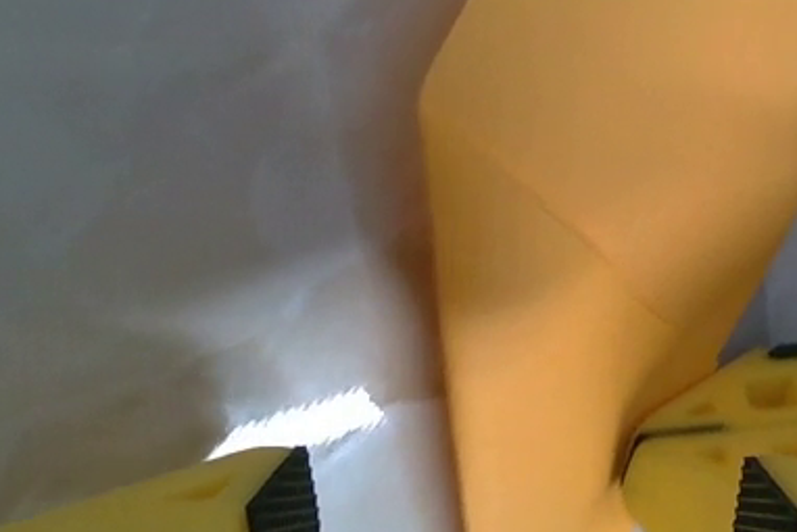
**How far is the orange paper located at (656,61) from the end of the gripper fingers? Use inches.**
2.9in.

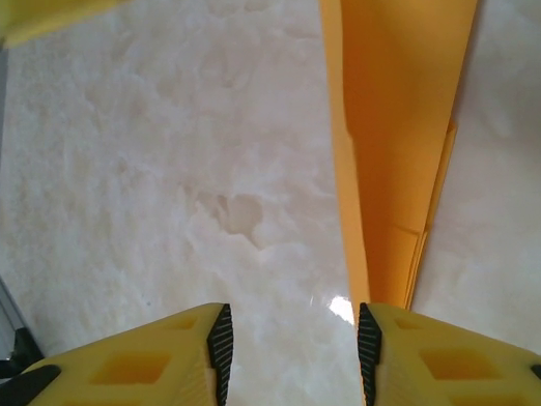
**How far is the orange paper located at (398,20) from the end of the gripper fingers? Use inches.**
4.9in.

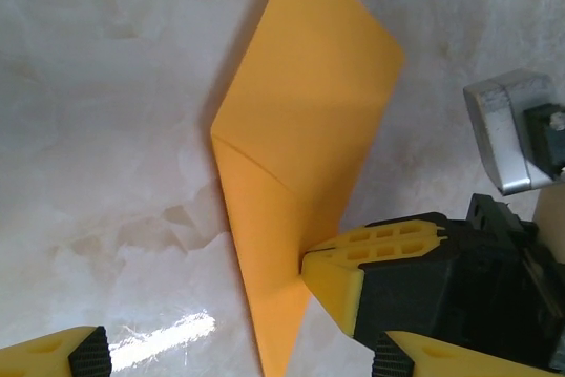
**How far is the orange paper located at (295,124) from the end of the gripper fingers? Use inches.**
5.1in.

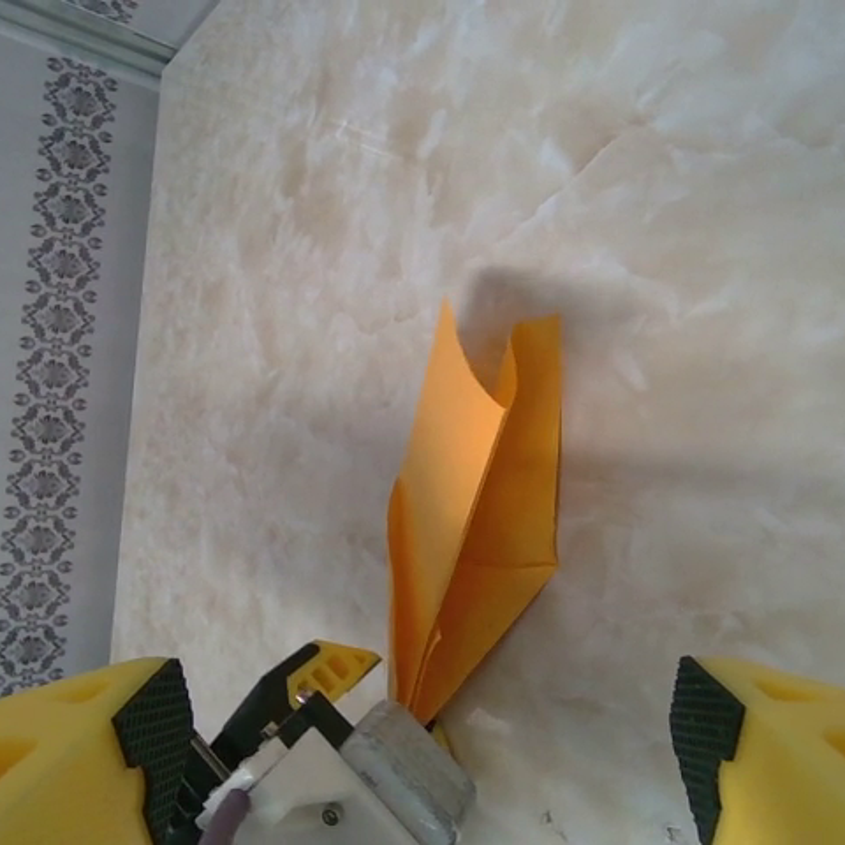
**How far is the orange paper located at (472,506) from the end of the gripper fingers? Use inches.**
5.7in.

